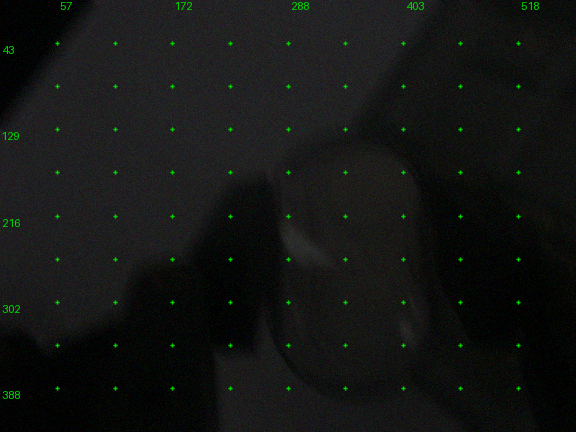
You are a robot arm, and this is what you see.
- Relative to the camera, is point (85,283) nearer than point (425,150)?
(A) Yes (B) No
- B
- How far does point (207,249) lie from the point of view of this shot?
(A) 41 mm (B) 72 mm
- B
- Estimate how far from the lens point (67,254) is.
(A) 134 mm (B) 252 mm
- B
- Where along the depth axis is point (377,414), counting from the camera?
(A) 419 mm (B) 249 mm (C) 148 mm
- C
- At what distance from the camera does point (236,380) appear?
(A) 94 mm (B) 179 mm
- B
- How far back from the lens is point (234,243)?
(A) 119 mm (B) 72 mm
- B
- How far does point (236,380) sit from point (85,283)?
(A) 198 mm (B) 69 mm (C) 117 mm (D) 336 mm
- C
